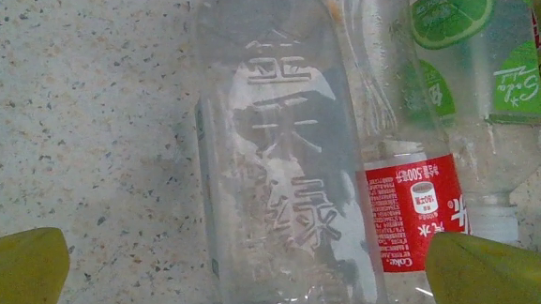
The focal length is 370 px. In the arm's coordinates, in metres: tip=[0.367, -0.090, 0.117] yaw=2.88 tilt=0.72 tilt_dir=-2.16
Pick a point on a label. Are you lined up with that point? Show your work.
Label: pixel (416, 200)
Spot straight below the gripper: (224, 236)
Gap right in the image ≈ 0.088 m
Gap up in the image ≈ 0.010 m
Image right, in the arm's axes = (cos(yaw), sin(yaw)) = (cos(2.88), sin(2.88)) = (-0.966, 0.259)
Image up, in the arm's axes = (-sin(yaw), cos(yaw)) = (-0.259, -0.966)
Move = gap right · image right + gap up · image up = 0.088 · (-0.966, 0.259) + 0.010 · (-0.259, -0.966) = (-0.088, 0.013) m
New position = tip + move = (0.367, -0.090) + (-0.088, 0.013) = (0.279, -0.077) m
Distance to move = √((-0.088)² + 0.013²) = 0.089 m
Lined up (within 0.02 m)? 0.089 ≥ 0.02, so no
